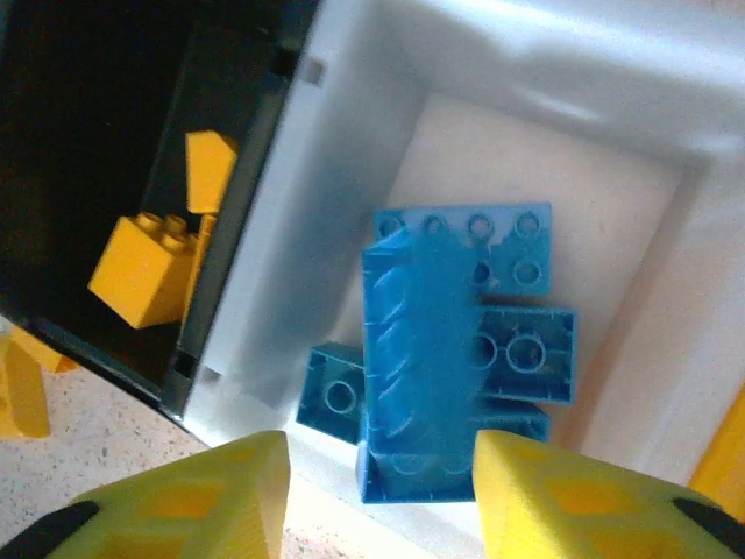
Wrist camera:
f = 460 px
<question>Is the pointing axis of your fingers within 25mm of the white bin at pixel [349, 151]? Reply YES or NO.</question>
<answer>NO</answer>
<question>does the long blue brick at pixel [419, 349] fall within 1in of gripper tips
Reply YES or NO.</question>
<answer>NO</answer>
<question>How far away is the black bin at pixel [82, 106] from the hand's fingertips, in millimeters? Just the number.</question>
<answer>191</answer>
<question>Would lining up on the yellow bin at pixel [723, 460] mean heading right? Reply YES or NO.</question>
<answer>YES</answer>
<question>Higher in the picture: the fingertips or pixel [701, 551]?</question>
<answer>the fingertips</answer>
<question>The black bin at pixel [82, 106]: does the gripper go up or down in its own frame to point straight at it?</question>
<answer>up</answer>
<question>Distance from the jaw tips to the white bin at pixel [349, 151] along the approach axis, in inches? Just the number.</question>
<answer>3.0</answer>
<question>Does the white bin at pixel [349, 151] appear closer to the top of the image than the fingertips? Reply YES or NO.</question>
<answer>YES</answer>
